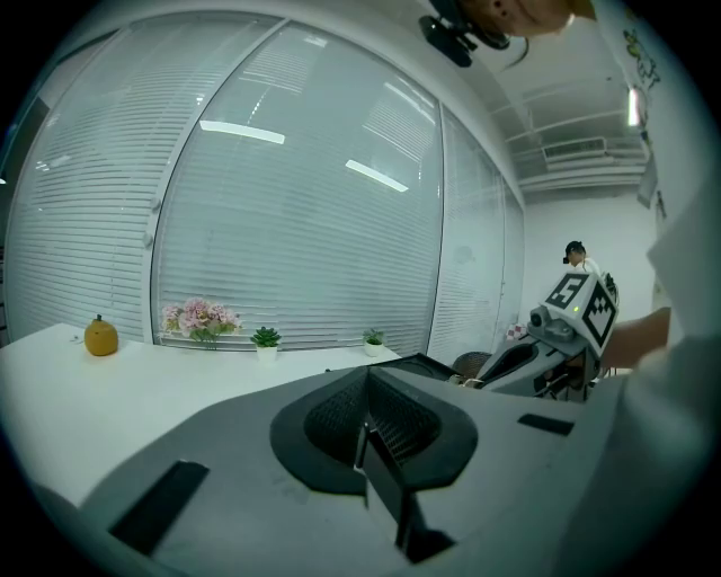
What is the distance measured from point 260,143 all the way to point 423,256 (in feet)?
2.431

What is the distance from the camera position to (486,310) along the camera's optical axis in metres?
1.092

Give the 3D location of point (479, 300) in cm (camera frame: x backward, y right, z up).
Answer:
(-101.8, 80.1, -10.1)

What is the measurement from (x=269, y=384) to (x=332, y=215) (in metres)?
0.495

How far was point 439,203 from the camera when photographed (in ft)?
2.523

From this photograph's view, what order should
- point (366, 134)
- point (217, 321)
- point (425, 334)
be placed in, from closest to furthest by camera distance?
point (217, 321)
point (366, 134)
point (425, 334)

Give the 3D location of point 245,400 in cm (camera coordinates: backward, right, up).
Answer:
(-5.7, -5.0, -5.0)

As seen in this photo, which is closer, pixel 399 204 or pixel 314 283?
pixel 314 283

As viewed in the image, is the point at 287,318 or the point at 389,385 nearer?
the point at 389,385

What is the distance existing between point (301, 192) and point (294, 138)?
201mm

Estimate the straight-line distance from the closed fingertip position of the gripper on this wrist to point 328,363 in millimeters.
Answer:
383

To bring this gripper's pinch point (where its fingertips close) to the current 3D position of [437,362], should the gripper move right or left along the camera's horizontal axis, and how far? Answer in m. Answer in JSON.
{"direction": "right", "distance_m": 0.163}

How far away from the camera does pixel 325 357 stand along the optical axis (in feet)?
1.553

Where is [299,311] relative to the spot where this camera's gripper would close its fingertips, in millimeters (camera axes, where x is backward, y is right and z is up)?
(-384, -196, -26)

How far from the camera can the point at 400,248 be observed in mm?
663

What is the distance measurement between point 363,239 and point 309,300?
10.81 inches

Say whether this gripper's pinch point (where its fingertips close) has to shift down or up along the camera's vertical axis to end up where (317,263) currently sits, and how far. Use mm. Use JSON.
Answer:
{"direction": "up", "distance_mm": 122}

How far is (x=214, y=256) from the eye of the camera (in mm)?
367

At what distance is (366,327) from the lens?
0.615m

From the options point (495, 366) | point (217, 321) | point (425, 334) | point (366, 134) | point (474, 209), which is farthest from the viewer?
point (474, 209)

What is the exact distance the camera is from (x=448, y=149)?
0.798 metres

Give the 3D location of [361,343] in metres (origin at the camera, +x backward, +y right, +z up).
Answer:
(-0.607, -0.001, -0.213)

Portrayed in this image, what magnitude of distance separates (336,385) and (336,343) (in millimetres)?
503

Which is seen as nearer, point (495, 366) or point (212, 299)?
point (495, 366)

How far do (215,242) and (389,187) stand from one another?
62.3 centimetres

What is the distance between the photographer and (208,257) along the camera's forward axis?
35.9cm

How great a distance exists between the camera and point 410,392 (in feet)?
0.243
